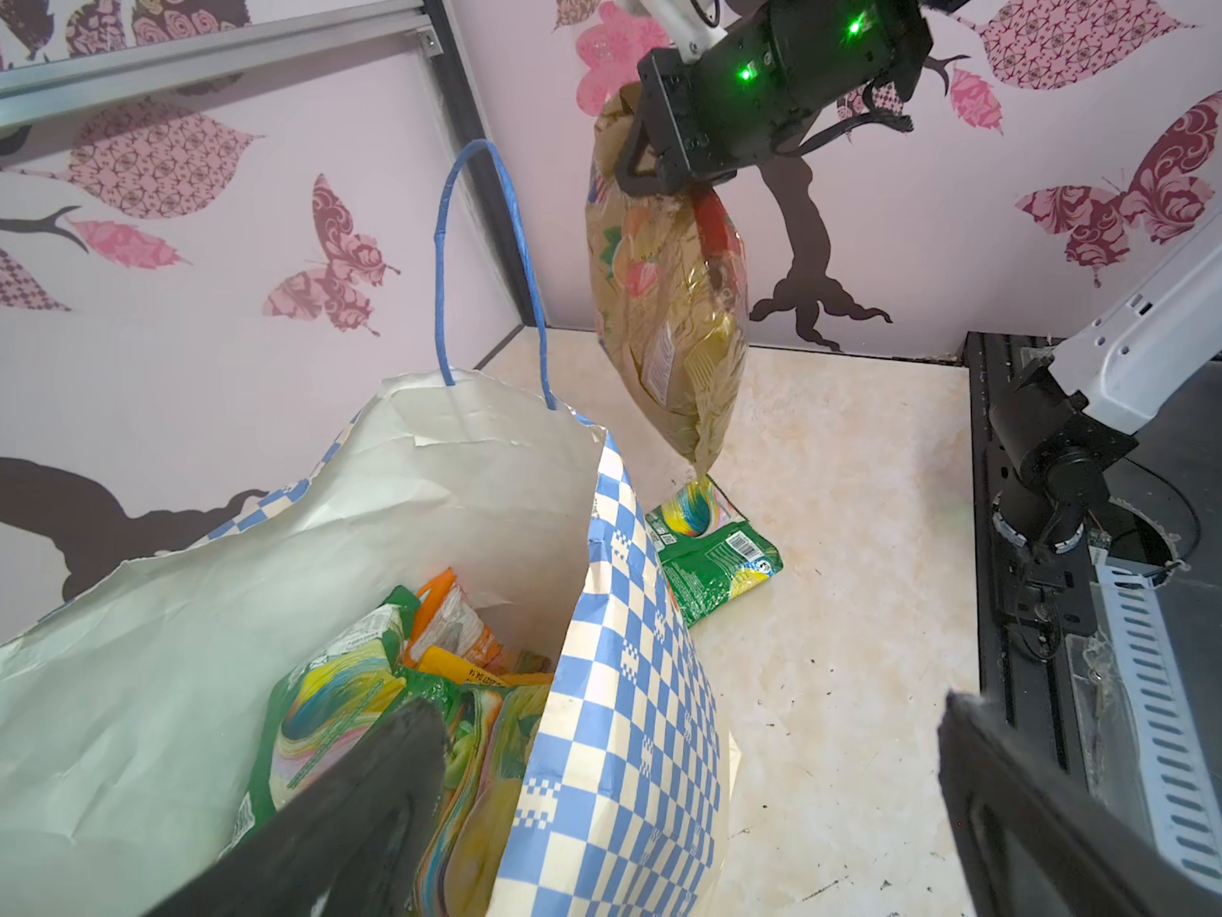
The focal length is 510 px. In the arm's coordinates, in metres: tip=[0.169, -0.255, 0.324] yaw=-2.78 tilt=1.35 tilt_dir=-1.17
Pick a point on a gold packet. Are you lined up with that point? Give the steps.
Gold packet: pixel (674, 302)
Spot straight below the gripper: below the picture
Gap right in the picture: about -0.015 m
Gap up in the picture: about 0.286 m
Picture right, in the arm's axes = (cos(yaw), sin(yaw)) = (cos(-2.78), sin(-2.78)) = (-0.935, -0.354)
Picture up, in the arm's axes = (-sin(yaw), cos(yaw)) = (0.354, -0.935)
Move = gap right * picture right + gap up * picture up = -0.015 * (-0.935, -0.354) + 0.286 * (0.354, -0.935) = (0.115, -0.262) m
Target = tip + move = (0.169, -0.255) + (0.115, -0.262) = (0.284, -0.517) m
Distance to move = sqrt(0.115^2 + (-0.262)^2) = 0.286 m
Lined up (within 0.02 m)? 0.286 >= 0.02, so no
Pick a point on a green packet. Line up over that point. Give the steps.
Green packet: pixel (716, 557)
Spot straight below the gripper: below the picture
Gap right in the picture: about -0.014 m
Gap up in the picture: about 0.260 m
Picture right, in the arm's axes = (cos(yaw), sin(yaw)) = (cos(-2.78), sin(-2.78)) = (-0.935, -0.354)
Picture up, in the arm's axes = (-sin(yaw), cos(yaw)) = (0.354, -0.935)
Move = gap right * picture right + gap up * picture up = -0.014 * (-0.935, -0.354) + 0.260 * (0.354, -0.935) = (0.105, -0.238) m
Target = tip + move = (0.169, -0.255) + (0.105, -0.238) = (0.274, -0.493) m
Distance to move = sqrt(0.105^2 + (-0.238)^2) = 0.260 m
Lined up already (within 0.02 m)? 0.260 >= 0.02, so no
